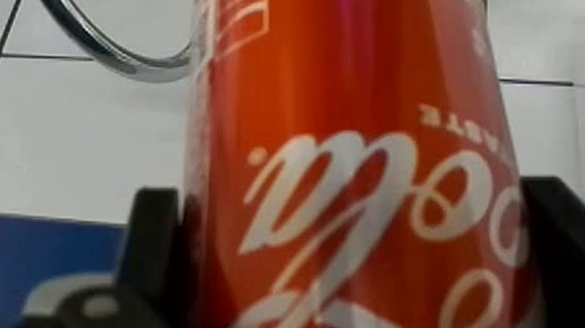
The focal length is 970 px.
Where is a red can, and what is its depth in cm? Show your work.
Position in the image: (358, 63)
Endpoints: (185, 221), (515, 157)
Size in the image = √((515 − 185)² + (221 − 157)²) = 336 px
True size ≈ 5.2 cm
Distance from the camera = focal length × true size / size in the image = 970 × 5.2 / 336 = 15.0 cm
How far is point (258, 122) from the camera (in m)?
0.15
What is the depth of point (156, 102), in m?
0.78
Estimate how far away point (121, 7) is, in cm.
86.2
